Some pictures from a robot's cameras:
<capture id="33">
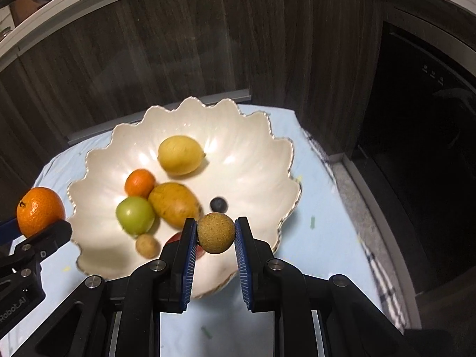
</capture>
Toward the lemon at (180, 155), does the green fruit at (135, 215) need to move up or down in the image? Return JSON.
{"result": "up"}
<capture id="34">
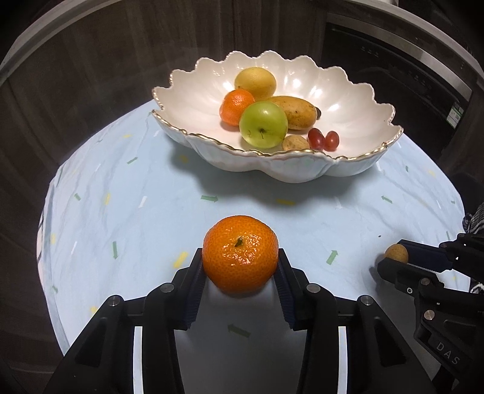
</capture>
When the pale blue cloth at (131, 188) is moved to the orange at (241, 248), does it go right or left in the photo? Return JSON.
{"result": "right"}
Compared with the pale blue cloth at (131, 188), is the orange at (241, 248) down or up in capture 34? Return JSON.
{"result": "down"}
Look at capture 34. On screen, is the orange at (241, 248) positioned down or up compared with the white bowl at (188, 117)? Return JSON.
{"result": "down"}
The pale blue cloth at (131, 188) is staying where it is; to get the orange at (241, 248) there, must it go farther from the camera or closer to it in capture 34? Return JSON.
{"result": "farther"}
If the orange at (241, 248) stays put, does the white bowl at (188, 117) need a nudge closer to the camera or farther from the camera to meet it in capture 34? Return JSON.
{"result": "closer"}
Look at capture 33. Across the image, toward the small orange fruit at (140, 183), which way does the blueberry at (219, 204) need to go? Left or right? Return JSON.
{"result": "left"}
